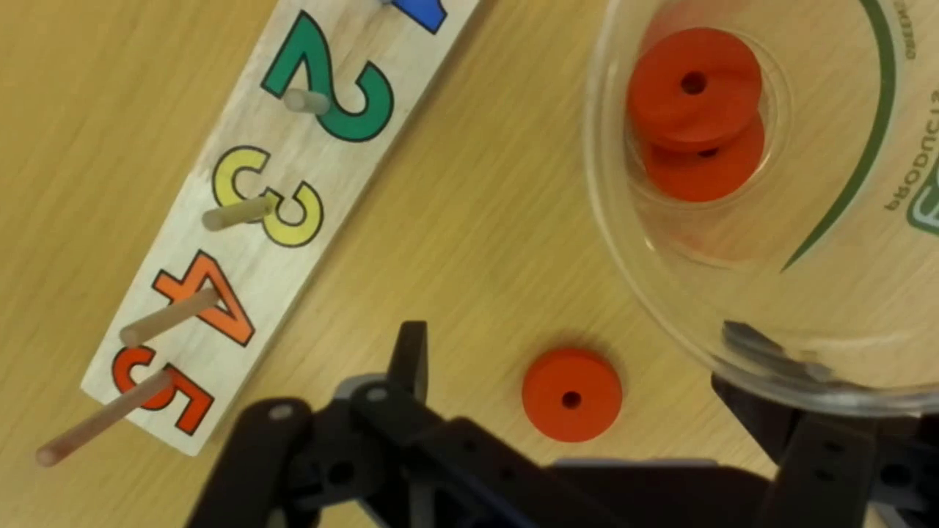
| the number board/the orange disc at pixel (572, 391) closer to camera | the number board |
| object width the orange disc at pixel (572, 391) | 0.037 m |
